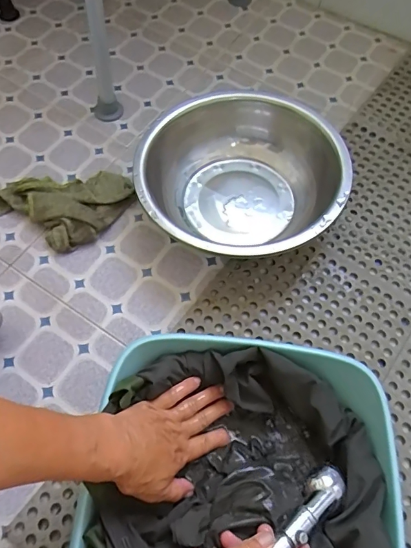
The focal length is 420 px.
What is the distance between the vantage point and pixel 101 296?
2.169 ft

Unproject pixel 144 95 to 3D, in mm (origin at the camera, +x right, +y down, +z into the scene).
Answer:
(-126, -367, 877)

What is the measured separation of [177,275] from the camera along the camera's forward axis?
0.68 m

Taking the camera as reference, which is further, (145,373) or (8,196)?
(8,196)

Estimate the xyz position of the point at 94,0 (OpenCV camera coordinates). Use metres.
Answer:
(-0.193, -0.476, 0.739)

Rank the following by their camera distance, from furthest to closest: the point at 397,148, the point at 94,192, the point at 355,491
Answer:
the point at 397,148 > the point at 94,192 > the point at 355,491

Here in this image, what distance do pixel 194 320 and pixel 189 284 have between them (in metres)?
0.07

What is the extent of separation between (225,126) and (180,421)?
20.21 inches

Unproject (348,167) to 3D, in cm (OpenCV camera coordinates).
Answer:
(22.1, -16.4, 65.7)

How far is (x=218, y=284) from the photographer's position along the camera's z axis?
67.4 cm

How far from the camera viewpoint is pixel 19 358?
618 millimetres

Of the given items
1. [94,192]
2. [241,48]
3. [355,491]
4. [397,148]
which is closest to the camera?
[355,491]

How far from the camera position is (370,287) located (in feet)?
2.22

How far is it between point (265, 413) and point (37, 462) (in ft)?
0.92

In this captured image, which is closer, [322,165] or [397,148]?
[322,165]

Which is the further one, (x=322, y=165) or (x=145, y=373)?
(x=322, y=165)

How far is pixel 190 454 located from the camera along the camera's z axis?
18.86 inches

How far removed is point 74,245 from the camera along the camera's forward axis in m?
0.69

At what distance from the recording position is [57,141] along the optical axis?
801 mm

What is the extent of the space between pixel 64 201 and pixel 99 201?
0.181 ft

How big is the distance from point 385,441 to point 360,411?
0.123ft

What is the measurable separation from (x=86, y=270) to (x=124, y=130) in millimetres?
311

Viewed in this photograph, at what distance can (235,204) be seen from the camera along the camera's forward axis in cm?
74.5
